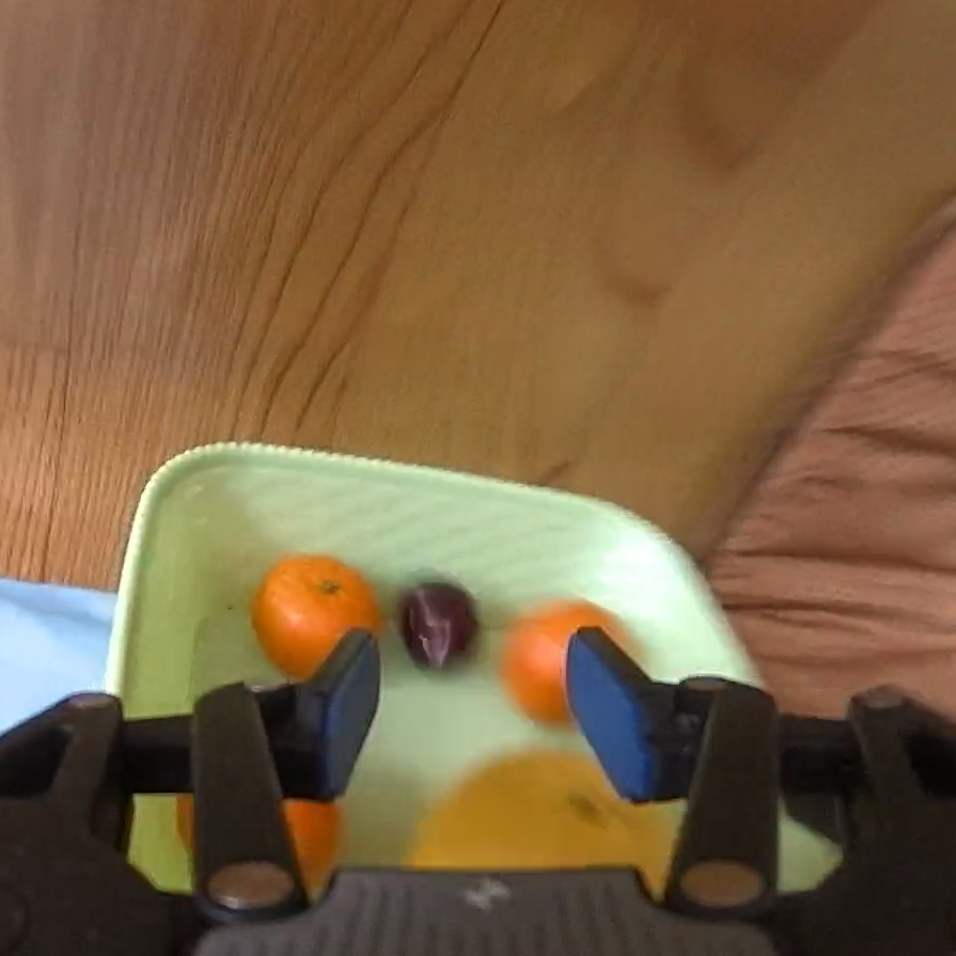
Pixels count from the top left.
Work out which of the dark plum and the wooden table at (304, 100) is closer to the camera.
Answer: The wooden table is closer.
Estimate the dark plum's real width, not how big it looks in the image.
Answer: Around 0.025 m, I'd say.
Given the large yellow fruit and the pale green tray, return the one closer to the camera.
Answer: The large yellow fruit sits closer.
